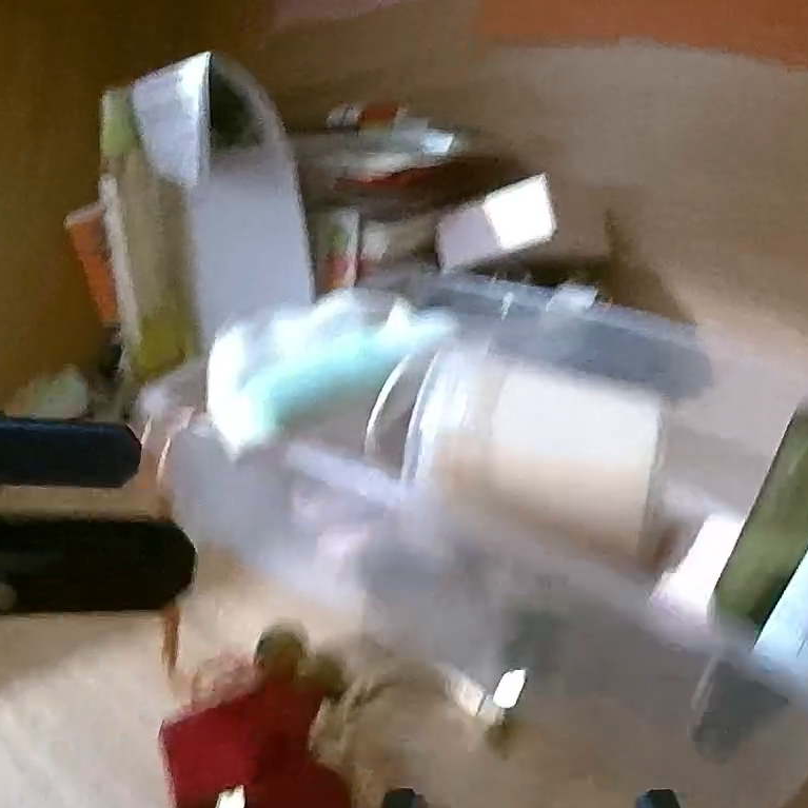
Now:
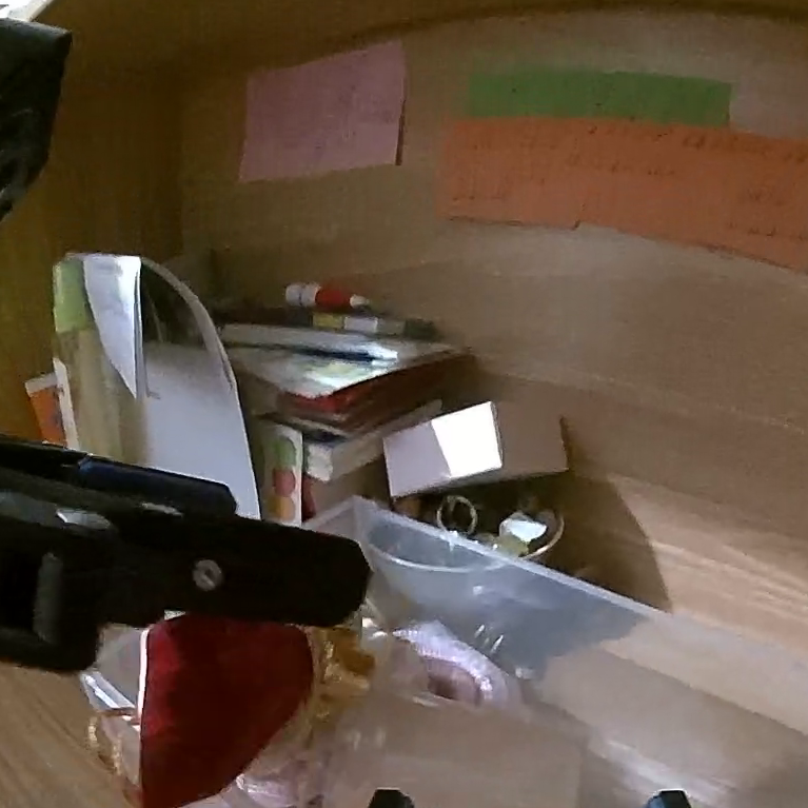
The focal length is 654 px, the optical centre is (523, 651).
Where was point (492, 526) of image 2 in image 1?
[546, 287]
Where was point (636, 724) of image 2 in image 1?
[690, 464]
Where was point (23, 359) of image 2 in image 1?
[62, 194]
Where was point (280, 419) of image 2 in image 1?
[338, 202]
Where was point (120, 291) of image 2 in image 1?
[181, 96]
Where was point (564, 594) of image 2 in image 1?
[618, 333]
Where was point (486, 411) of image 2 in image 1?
[538, 183]
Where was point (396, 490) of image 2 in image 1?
[449, 265]
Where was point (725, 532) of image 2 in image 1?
[765, 312]
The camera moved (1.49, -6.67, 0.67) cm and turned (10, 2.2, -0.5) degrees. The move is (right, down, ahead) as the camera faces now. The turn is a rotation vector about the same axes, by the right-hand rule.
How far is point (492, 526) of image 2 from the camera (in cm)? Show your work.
In image 1: (546, 287)
Lens distortion: too large to triangulate
Depth ≈ 33.5 cm
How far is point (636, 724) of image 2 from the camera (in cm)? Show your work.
In image 1: (690, 464)
Lens distortion: too large to triangulate
Depth ≈ 29.0 cm
